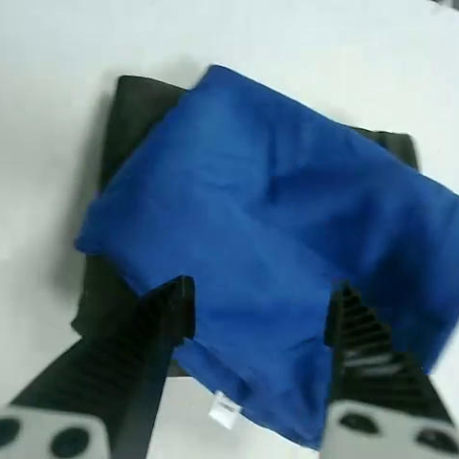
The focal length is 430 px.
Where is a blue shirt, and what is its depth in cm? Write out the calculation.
Location: (285, 240)
Opposite edges: (200, 380), (360, 134)
Apparent span = sqrt((360 - 200)**2 + (380 - 134)**2) = 293 px
True span ~ 14.3 cm
Depth = focal length * true span / apparent span = 430 * 14.3 / 293 = 21.0 cm
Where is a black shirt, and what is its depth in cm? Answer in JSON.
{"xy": [115, 143], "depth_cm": 22.3}
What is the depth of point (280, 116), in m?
0.219
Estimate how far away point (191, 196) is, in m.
0.198
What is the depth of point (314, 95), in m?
0.269
